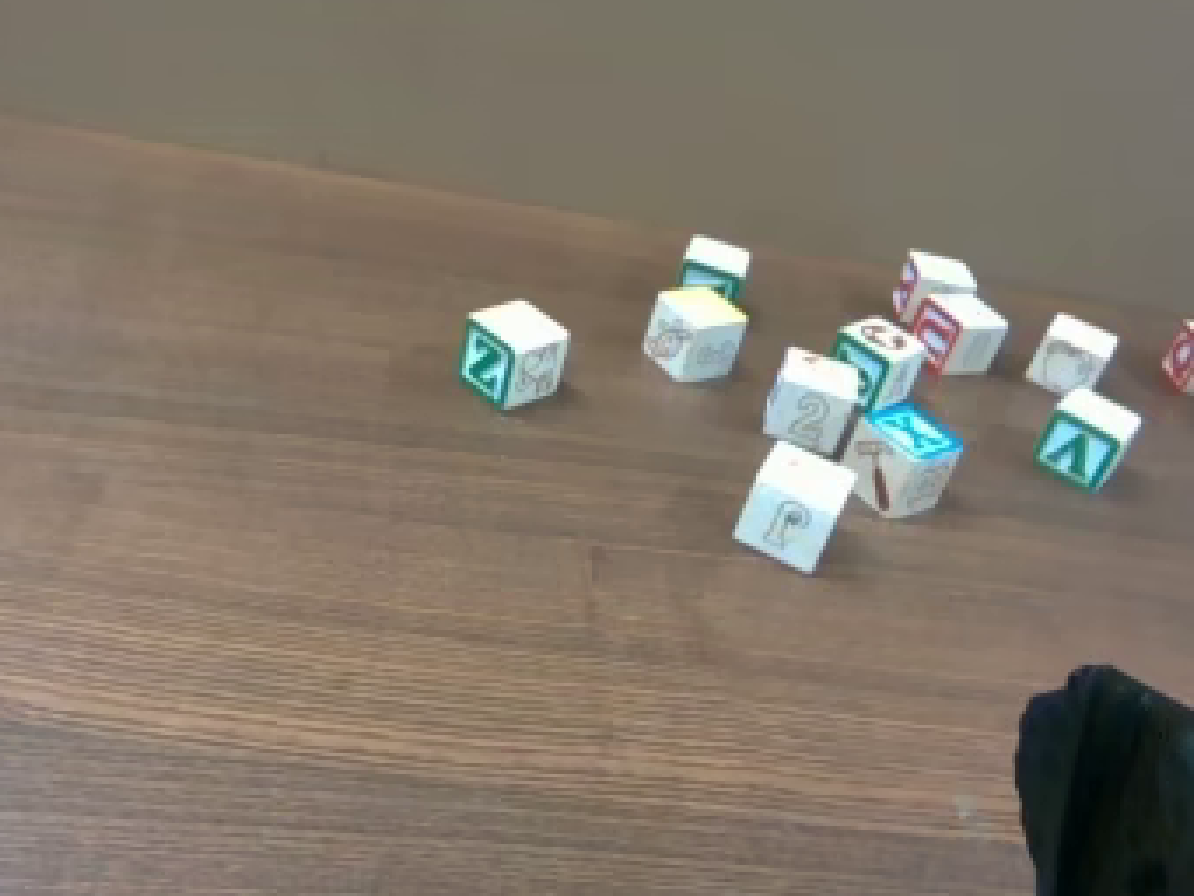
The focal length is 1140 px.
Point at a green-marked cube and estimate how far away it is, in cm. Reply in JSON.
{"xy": [1087, 435], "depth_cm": 48.0}
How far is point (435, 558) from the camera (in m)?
0.370
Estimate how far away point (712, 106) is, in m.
0.610
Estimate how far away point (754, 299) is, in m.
0.584
